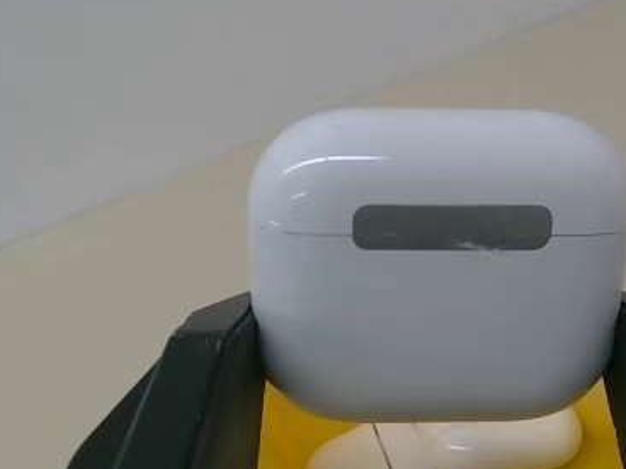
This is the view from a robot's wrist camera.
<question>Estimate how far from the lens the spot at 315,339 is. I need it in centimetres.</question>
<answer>8.4 cm</answer>
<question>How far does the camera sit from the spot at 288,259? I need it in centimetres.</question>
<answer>8.0 cm</answer>
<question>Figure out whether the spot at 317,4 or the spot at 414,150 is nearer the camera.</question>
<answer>the spot at 414,150</answer>
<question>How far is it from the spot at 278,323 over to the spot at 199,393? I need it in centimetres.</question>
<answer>1.6 cm</answer>
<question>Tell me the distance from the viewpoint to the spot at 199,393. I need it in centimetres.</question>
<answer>7.0 cm</answer>
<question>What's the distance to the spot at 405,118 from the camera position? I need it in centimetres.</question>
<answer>8.1 cm</answer>
